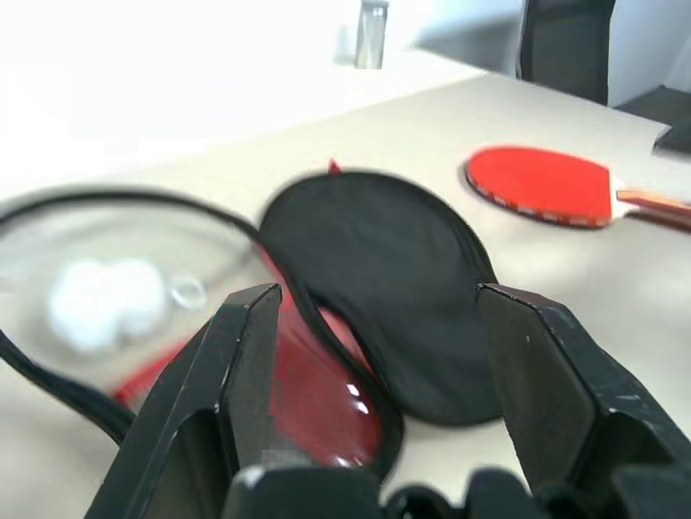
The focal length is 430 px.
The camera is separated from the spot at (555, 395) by 6.8 centimetres.
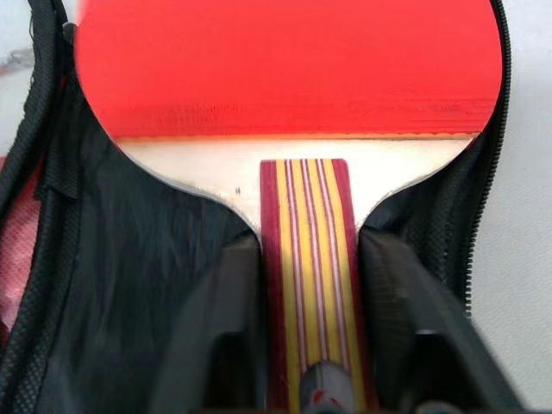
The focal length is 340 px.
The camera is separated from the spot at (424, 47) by 11.3 centimetres.
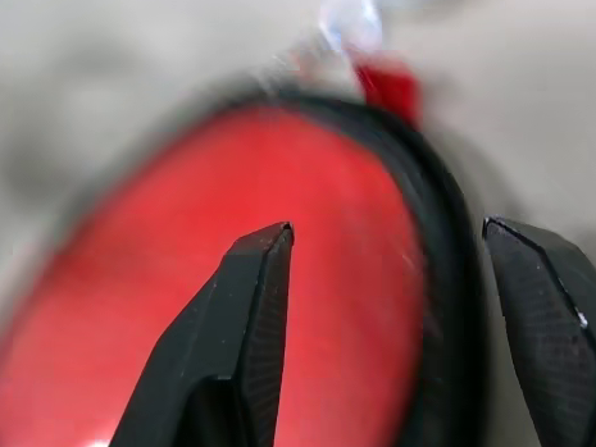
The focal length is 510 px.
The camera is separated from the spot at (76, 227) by 23.7 centimetres.
